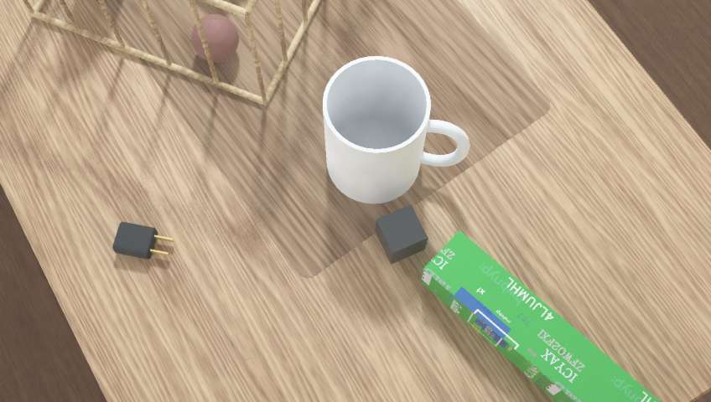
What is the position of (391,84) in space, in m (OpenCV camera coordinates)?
(0.030, -0.095, 0.688)

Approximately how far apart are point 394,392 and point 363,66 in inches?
10.25

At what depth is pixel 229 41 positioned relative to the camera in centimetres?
74.8

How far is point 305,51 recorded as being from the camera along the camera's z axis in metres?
0.783

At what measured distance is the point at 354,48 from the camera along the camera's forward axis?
0.784 metres

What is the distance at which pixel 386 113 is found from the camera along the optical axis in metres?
0.739

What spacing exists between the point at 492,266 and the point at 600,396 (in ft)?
0.416

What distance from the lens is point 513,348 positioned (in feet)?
2.132

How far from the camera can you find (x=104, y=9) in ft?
2.352

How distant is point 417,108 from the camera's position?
0.685 meters

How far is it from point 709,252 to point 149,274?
1.554 ft

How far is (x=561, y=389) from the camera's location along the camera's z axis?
25.10 inches

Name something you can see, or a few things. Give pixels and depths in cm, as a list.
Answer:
- plug (137, 240): 70.1 cm
- cube (401, 234): 68.6 cm

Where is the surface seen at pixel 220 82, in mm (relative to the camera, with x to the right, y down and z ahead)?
(-123, -107, 763)

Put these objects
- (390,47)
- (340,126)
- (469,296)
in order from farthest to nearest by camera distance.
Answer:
(390,47) > (340,126) > (469,296)

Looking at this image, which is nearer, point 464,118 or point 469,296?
point 469,296

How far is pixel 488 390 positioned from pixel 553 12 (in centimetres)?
36.3

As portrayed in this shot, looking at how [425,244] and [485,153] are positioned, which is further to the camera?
[485,153]
